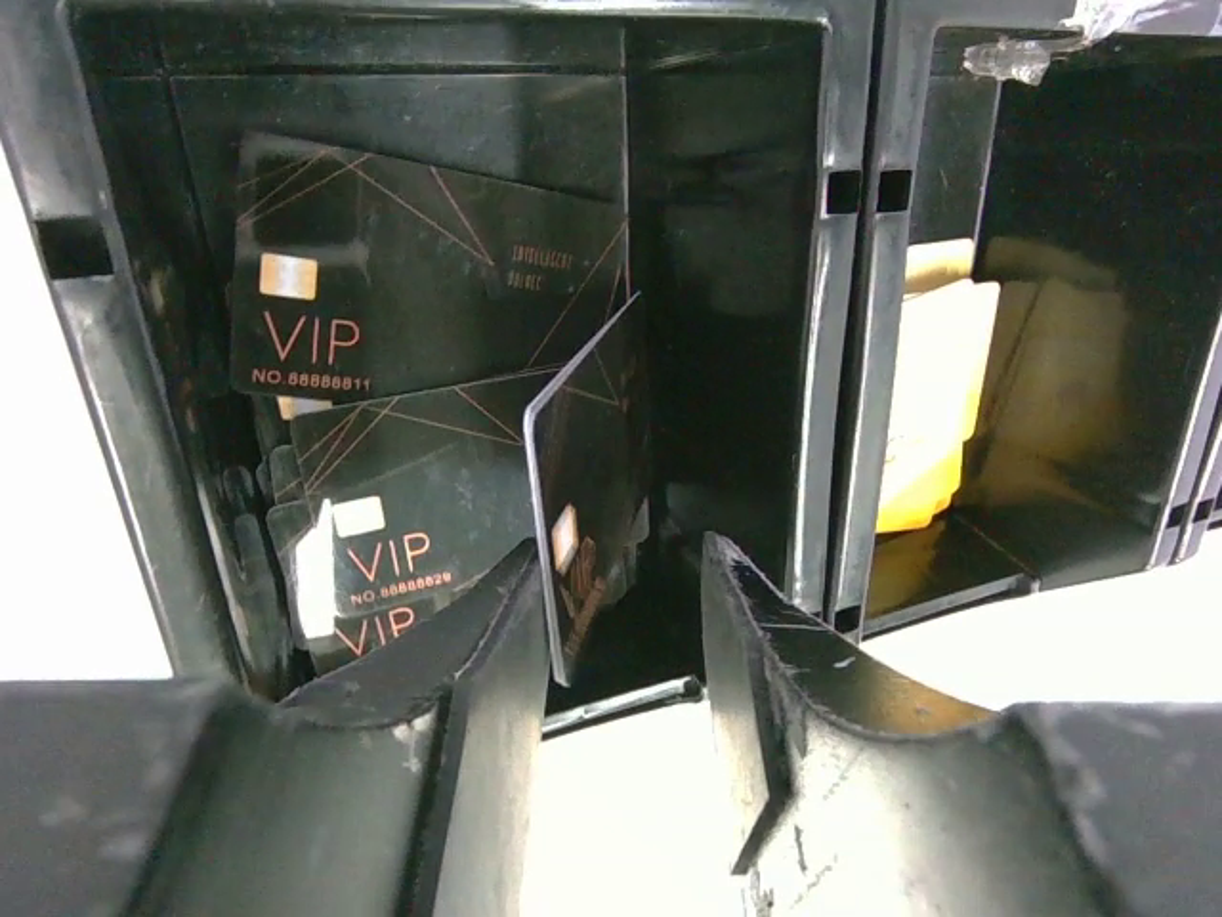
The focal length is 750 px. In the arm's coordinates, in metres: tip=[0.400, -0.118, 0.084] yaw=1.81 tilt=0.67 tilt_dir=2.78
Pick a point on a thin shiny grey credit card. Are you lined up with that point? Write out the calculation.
Thin shiny grey credit card: at (587, 421)
Going straight down, the gripper lands at: (606, 536)
Error right in the image ≈ -0.004 m
Error up in the image ≈ 0.027 m
Image right, in the arm's axes = (cos(yaw), sin(yaw)) = (cos(1.81), sin(1.81)) = (-0.237, 0.972)
Image up, in the arm's axes = (-sin(yaw), cos(yaw)) = (-0.972, -0.237)
Move = error right · image right + error up · image up = -0.004 · (-0.237, 0.972) + 0.027 · (-0.972, -0.237) = (-0.025, -0.010) m
Goal = tip + move = (0.400, -0.118) + (-0.025, -0.010) = (0.375, -0.128) m
Length of the move = √((-0.025)² + (-0.010)²) = 0.027 m
Lined up (within 0.02 m)? 0.027 ≥ 0.02, so no
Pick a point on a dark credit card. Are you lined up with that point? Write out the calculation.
Dark credit card: at (392, 276)
Going straight down, the gripper lands at: (606, 536)
Error right in the image ≈ -0.033 m
Error up in the image ≈ 0.052 m
Image right, in the arm's axes = (cos(yaw), sin(yaw)) = (cos(1.81), sin(1.81)) = (-0.237, 0.972)
Image up, in the arm's axes = (-sin(yaw), cos(yaw)) = (-0.972, -0.237)
Move = error right · image right + error up · image up = -0.033 · (-0.237, 0.972) + 0.052 · (-0.972, -0.237) = (-0.043, -0.044) m
Goal = tip + move = (0.400, -0.118) + (-0.043, -0.044) = (0.357, -0.162) m
Length of the move = √((-0.043)² + (-0.044)²) = 0.062 m
Lined up (within 0.02 m)? 0.062 ≥ 0.02, so no
